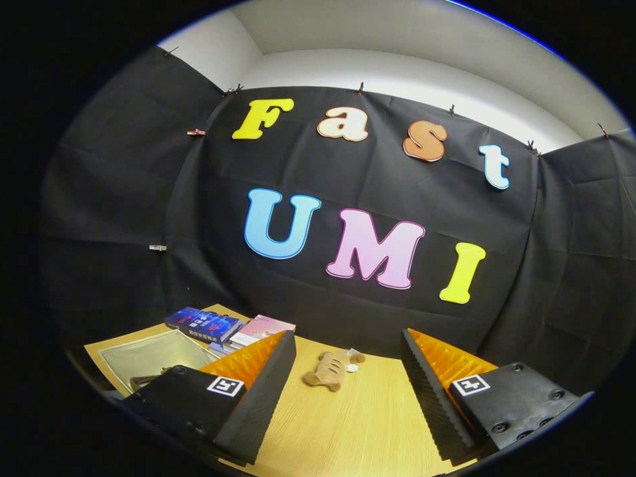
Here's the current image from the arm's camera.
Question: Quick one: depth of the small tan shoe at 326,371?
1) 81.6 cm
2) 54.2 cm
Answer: 2

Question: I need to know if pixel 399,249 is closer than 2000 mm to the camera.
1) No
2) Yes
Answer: 2

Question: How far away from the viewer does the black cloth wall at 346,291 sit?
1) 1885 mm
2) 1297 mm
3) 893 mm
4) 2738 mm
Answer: 3

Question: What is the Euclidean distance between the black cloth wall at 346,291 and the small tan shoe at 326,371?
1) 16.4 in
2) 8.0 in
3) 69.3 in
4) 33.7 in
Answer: 1

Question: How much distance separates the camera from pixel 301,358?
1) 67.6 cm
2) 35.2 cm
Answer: 1

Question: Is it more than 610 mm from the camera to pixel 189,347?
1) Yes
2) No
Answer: 2

